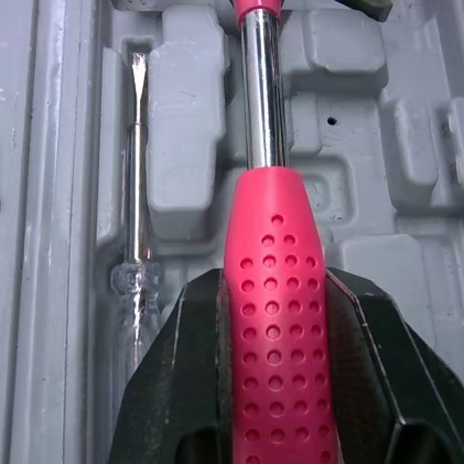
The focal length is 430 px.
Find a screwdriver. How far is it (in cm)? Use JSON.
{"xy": [286, 440], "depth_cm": 8.0}
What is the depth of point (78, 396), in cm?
8.5
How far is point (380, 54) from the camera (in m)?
0.116
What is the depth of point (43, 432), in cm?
8.2
